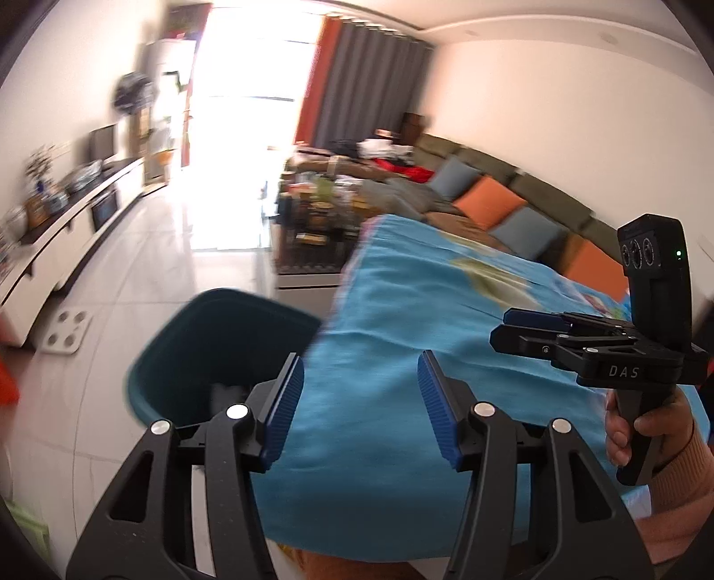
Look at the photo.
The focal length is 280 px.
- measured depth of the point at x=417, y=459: 13 centimeters
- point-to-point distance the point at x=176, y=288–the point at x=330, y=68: 300 centimeters
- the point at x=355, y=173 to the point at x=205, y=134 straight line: 226 centimeters
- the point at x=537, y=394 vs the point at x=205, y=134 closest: The point at x=537, y=394
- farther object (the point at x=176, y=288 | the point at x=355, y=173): The point at x=355, y=173
